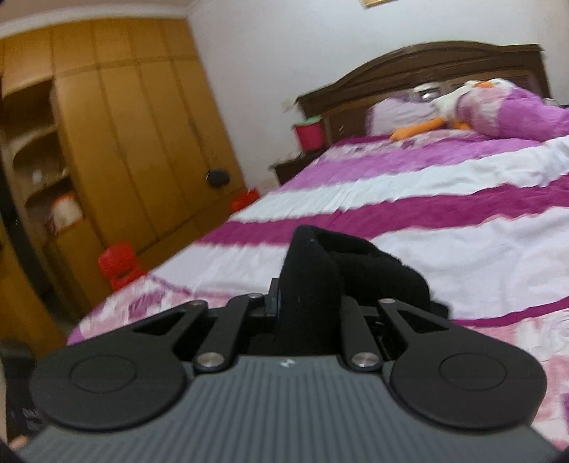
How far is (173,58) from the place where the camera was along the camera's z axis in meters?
2.081

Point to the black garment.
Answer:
(313, 281)

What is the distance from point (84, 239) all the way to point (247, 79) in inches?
77.99

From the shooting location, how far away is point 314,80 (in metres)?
1.978

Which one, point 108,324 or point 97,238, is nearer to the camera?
point 108,324

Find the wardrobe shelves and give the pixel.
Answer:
[53,199]

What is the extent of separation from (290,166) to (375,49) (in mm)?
1156

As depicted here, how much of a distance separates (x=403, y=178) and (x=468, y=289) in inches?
19.64

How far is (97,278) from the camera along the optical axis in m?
1.504

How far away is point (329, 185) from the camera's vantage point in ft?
3.283

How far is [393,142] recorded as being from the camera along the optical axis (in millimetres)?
1310

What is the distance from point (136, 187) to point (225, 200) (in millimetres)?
931

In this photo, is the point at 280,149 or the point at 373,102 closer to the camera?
the point at 373,102

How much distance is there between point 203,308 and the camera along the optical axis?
0.277ft

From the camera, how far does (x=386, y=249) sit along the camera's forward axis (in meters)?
0.402

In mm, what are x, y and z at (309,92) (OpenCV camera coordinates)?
(173, -1054, 2004)

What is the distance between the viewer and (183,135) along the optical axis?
2182 millimetres

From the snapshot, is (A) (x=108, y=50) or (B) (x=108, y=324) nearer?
(B) (x=108, y=324)

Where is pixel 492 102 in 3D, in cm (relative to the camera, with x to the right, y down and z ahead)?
(75.7, -43.8, 68.8)
